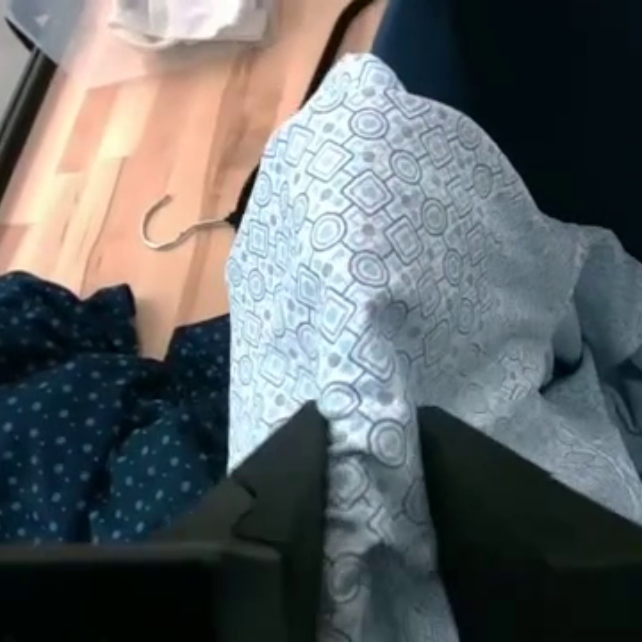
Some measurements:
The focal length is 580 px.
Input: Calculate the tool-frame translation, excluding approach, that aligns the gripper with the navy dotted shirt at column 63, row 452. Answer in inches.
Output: Go 6.3 inches left and 5.0 inches down.
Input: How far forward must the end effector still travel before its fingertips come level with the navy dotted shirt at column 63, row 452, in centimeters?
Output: 19.2 centimeters or so.
